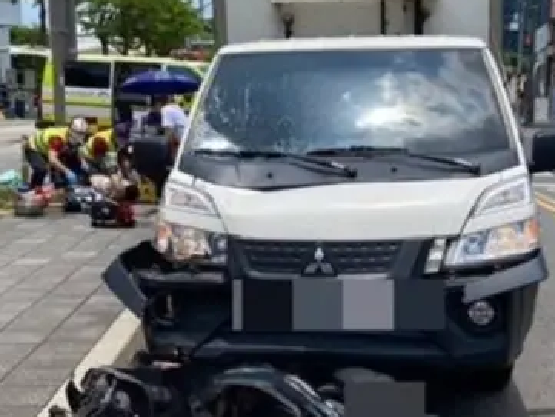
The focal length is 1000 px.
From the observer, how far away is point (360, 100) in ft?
18.4

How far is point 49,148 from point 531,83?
109ft

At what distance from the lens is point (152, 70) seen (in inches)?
894

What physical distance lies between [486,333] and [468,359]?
6.0 inches

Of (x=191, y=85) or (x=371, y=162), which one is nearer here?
(x=371, y=162)

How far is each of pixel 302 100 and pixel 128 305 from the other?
1543 mm

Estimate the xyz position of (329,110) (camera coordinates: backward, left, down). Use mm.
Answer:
(-5541, -290, -544)

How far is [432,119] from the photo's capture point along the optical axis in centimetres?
548

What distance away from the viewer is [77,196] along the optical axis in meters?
12.4

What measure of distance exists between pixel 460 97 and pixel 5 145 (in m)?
20.3

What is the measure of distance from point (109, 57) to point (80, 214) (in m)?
12.0

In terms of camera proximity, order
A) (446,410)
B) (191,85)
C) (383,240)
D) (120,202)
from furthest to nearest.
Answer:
(191,85)
(120,202)
(446,410)
(383,240)

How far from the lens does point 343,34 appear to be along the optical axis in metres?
7.65

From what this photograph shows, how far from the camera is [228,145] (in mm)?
5374

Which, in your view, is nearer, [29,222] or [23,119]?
[29,222]

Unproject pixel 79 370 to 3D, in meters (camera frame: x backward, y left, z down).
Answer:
(-5.81, 1.13, 0.92)

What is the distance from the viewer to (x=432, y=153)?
521 centimetres

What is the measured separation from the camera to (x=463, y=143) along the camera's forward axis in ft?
17.4

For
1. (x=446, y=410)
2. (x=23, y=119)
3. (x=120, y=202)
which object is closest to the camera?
(x=446, y=410)

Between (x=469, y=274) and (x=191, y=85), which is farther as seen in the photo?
(x=191, y=85)

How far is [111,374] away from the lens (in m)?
4.78

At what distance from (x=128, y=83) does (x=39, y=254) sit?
8360mm

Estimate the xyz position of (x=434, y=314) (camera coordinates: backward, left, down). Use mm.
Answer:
(-4461, -700, 473)
